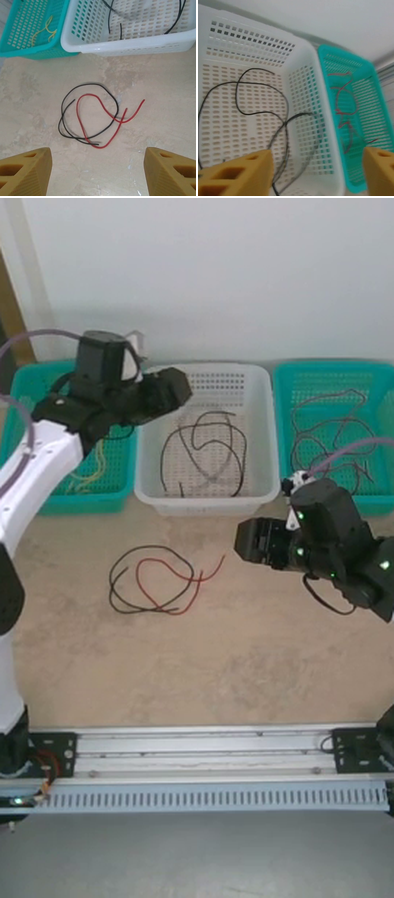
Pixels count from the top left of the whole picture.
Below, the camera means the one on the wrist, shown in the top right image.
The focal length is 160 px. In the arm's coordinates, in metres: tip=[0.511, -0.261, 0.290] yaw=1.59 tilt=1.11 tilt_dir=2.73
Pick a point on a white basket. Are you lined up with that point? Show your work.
White basket: pixel (304, 61)
Spot straight below the gripper: (220, 172)
Offset right in the picture ≈ 0.104 m
Offset up in the picture ≈ 0.243 m
Picture right, in the arm's axes = (cos(yaw), sin(yaw)) = (cos(1.59), sin(1.59)) = (-0.019, 1.000)
Picture up, in the arm's axes = (-sin(yaw), cos(yaw)) = (-1.000, -0.019)
Move = offset right × picture right + offset up × picture up = 0.104 × (-0.019, 1.000) + 0.243 × (-1.000, -0.019) = (-0.245, 0.099) m
Goal = tip + move = (0.511, -0.261) + (-0.245, 0.099) = (0.266, -0.162) m
Distance to move = √((-0.245)² + 0.099²) = 0.264 m
Lined up (within 0.02 m)? 0.264 ≥ 0.02, so no
